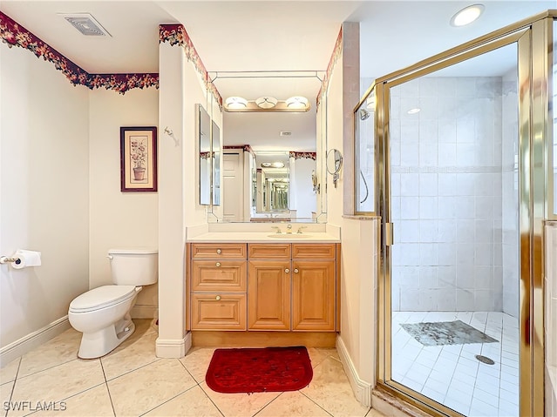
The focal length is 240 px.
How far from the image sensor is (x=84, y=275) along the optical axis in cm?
228

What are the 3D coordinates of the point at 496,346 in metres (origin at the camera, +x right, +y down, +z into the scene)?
(1.45, 0.92, 1.62)

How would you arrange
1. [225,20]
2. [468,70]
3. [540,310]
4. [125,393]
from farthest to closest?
1. [468,70]
2. [225,20]
3. [125,393]
4. [540,310]

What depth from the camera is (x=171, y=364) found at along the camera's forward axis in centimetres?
165

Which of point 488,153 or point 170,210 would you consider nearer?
point 170,210

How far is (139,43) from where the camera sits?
1.93m

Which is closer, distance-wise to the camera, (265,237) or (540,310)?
(540,310)

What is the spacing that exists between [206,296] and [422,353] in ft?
5.18

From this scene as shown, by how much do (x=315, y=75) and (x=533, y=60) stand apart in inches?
64.8

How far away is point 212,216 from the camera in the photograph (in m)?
2.37

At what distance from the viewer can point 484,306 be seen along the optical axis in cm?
204

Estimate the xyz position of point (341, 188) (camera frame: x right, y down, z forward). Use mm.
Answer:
(479, -154, 1845)

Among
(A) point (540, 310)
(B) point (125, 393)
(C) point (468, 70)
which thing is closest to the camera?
(A) point (540, 310)

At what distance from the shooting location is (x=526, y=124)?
988 mm

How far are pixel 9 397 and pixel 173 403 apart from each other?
940 mm

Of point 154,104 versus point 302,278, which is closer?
point 302,278

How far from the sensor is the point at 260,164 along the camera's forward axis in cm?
255

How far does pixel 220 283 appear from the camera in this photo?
1808 mm

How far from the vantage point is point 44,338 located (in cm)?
188

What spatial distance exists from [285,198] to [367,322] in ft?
4.74

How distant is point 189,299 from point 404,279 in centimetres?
199

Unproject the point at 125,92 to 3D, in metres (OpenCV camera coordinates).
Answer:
(-1.48, -1.12, 2.33)

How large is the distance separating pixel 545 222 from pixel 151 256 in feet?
8.10
